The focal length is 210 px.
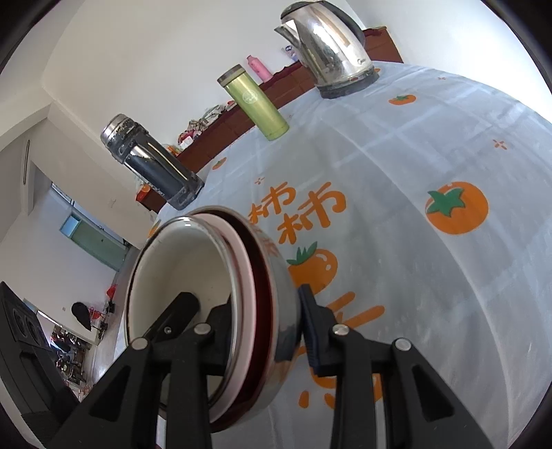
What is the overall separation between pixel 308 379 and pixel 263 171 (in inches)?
12.81

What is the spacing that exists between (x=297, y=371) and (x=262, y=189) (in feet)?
0.855

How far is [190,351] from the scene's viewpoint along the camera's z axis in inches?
2.55

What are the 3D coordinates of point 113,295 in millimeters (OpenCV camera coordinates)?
(-3850, 1455, 4005)

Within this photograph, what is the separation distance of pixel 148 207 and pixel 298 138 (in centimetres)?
274.9

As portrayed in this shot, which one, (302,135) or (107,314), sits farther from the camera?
(107,314)

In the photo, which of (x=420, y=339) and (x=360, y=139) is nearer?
(x=420, y=339)

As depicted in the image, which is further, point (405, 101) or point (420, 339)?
point (405, 101)

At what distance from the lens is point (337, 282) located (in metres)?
0.162

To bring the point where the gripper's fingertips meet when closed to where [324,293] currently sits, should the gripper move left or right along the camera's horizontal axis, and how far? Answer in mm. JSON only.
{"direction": "right", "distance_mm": 43}

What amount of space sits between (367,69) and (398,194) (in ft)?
1.203

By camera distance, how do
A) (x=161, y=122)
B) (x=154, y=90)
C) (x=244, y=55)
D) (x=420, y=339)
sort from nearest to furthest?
(x=420, y=339)
(x=244, y=55)
(x=154, y=90)
(x=161, y=122)

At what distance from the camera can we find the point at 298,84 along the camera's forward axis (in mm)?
1649

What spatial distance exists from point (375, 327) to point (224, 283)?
10.7 cm

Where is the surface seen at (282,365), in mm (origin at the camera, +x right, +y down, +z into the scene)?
(5, 55, 78)

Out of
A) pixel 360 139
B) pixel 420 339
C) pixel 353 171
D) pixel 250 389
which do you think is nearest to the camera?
pixel 250 389

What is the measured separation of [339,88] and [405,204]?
1.166 ft

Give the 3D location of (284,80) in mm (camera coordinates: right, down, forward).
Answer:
(136, -1500, 1626)

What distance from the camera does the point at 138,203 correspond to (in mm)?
2934

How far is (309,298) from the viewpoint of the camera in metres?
0.101

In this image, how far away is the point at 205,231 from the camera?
0.096m

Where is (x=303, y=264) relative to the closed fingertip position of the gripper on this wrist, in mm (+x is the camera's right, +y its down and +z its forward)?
(30, -11, 66)

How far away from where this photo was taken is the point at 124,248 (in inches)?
203.18

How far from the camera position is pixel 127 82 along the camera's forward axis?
162.7 cm

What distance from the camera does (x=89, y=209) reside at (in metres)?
2.898

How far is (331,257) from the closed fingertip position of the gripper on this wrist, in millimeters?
74

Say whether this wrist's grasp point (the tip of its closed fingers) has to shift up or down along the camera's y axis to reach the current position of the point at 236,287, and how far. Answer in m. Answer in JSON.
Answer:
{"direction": "up", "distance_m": 0.018}
